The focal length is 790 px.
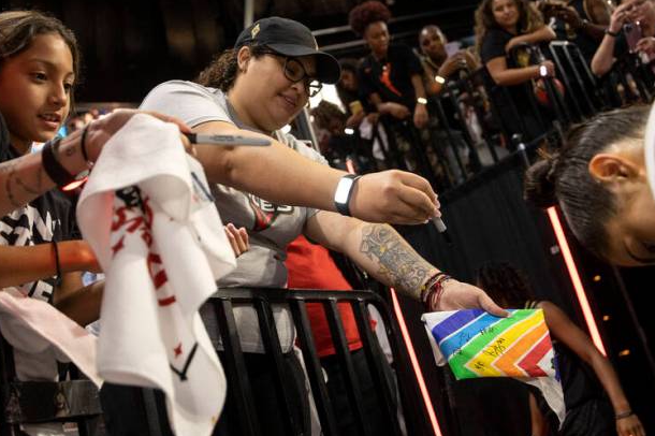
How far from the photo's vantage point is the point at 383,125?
6700mm

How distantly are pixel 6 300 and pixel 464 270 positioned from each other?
4.79 m

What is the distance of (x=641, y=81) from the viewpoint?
5186 millimetres

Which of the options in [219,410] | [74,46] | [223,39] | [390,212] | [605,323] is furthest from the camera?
[223,39]

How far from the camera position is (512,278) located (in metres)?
5.16

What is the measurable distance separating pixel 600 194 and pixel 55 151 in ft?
3.82

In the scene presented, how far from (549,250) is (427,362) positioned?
1264 mm

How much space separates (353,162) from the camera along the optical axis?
6898mm

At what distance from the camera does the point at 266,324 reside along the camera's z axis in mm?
2155

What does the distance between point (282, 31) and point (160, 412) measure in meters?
1.30

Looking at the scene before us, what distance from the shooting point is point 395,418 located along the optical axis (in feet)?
8.56

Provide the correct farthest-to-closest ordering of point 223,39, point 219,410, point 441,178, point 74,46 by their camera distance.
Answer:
point 223,39 > point 441,178 > point 74,46 > point 219,410

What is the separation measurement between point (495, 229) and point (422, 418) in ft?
10.5

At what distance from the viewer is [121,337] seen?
1302 mm

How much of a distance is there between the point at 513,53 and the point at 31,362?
186 inches

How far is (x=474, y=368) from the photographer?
2677 millimetres

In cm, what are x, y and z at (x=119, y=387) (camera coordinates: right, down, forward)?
(-54, 44, 209)

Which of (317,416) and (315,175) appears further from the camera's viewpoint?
(317,416)

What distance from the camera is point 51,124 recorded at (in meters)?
2.15

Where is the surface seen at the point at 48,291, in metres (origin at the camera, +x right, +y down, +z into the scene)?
(-0.71, 0.19, 2.05)

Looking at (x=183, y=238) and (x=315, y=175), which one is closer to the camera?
(x=183, y=238)

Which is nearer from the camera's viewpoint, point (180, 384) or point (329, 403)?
point (180, 384)

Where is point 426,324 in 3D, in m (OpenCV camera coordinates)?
(0.34, 0.37, 2.75)
